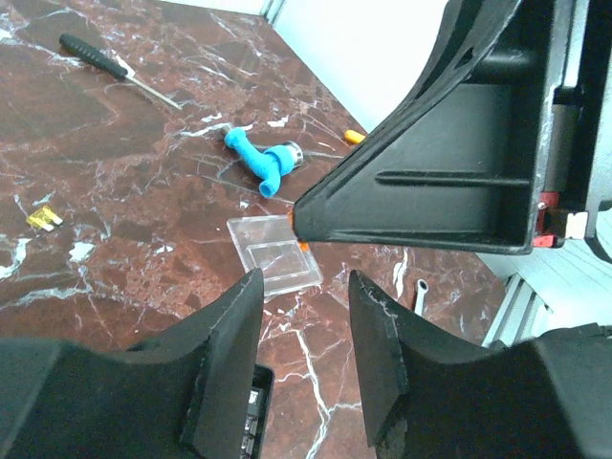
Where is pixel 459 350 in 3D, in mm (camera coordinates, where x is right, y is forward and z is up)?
(28, 69, -22)

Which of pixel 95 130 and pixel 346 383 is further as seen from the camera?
pixel 95 130

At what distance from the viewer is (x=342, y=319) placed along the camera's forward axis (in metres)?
0.394

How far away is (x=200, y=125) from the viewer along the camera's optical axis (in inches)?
18.08

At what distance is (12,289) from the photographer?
258 mm

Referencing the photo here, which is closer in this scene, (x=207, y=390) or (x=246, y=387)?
(x=207, y=390)

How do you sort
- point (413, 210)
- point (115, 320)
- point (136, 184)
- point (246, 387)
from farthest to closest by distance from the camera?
1. point (136, 184)
2. point (115, 320)
3. point (413, 210)
4. point (246, 387)

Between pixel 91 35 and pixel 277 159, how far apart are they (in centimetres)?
27.5

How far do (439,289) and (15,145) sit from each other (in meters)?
0.498

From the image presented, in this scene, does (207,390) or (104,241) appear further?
(104,241)

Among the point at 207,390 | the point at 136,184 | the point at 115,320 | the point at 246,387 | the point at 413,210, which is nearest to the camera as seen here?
the point at 207,390

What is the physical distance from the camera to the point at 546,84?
11.0cm

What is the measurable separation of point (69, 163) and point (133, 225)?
8.2 centimetres

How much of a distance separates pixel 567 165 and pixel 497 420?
11.0cm

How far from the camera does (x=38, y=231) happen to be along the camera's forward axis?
0.289 metres

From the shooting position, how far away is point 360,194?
134mm

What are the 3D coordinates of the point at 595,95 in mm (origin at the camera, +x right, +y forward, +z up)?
(89, 114, 42)

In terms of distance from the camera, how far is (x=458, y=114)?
0.125 meters

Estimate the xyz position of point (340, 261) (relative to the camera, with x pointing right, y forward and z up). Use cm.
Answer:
(4.0, 44.5, -3.7)

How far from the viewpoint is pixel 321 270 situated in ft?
1.380

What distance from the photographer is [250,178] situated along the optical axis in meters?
0.449

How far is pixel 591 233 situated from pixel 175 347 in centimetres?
12.6

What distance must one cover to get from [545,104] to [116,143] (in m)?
0.379
